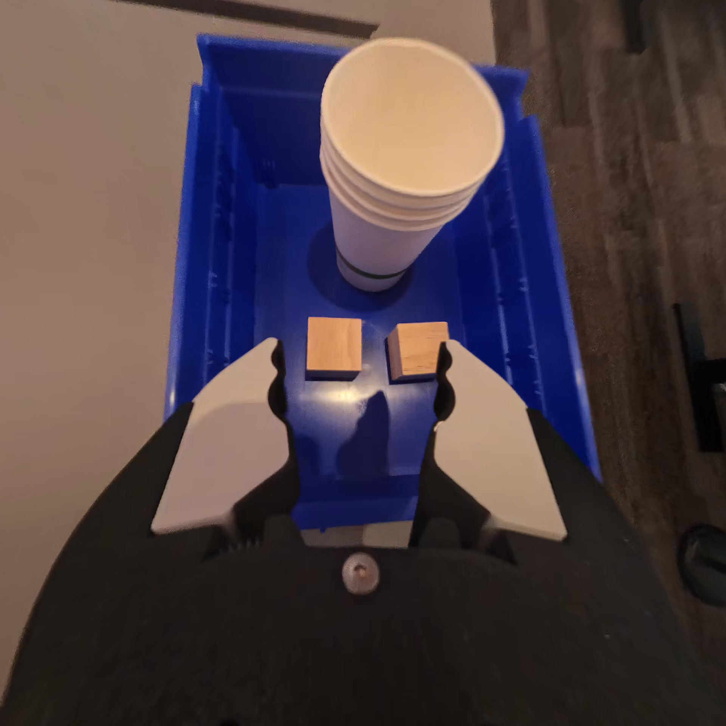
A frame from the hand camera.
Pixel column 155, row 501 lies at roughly 6 cm from the camera.
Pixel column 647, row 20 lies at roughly 151 cm from the camera.
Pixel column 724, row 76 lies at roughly 149 cm from the camera.
